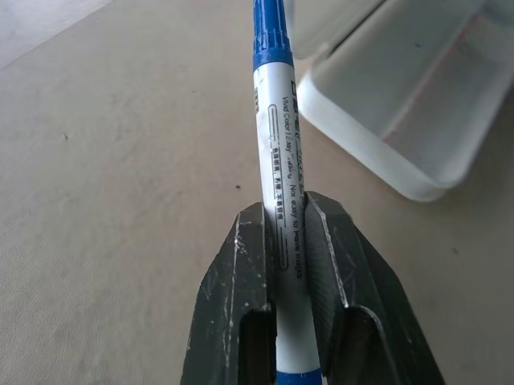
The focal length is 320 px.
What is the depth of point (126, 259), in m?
0.111
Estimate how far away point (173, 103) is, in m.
0.141
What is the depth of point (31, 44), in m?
0.139
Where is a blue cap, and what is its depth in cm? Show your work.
Pixel: (271, 42)
Edge pixels: (254, 35), (287, 35)
Size in the image = 287 − 254 = 33 px
Real size ≈ 1.0 cm
Depth = focal length × real size ÷ size in the image = 320 × 1.0 ÷ 33 = 9.7 cm
